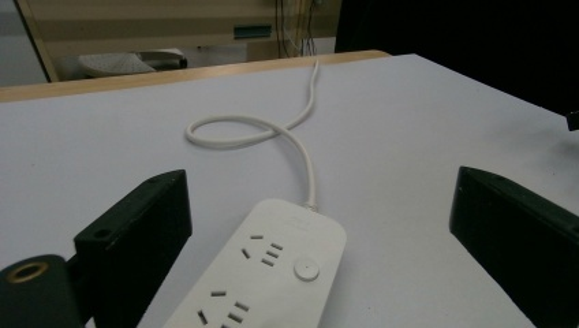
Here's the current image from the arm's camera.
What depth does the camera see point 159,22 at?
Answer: I'd estimate 122.8 centimetres.
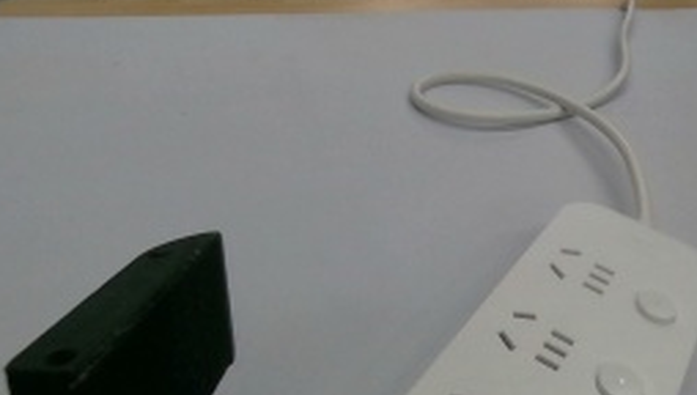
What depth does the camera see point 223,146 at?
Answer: I'd estimate 31.7 centimetres.
